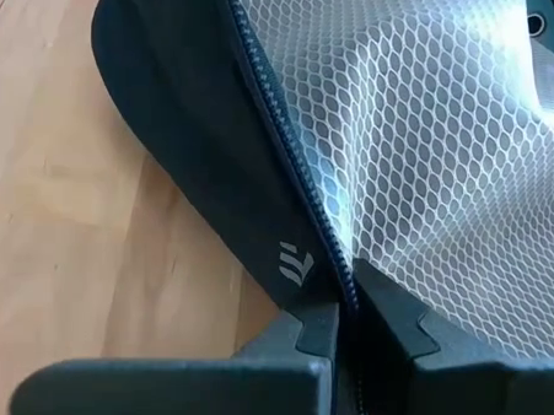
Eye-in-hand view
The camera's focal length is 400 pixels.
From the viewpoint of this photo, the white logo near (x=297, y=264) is 104mm away.
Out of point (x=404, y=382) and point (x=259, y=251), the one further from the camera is point (x=259, y=251).
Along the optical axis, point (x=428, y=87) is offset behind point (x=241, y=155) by 24mm.
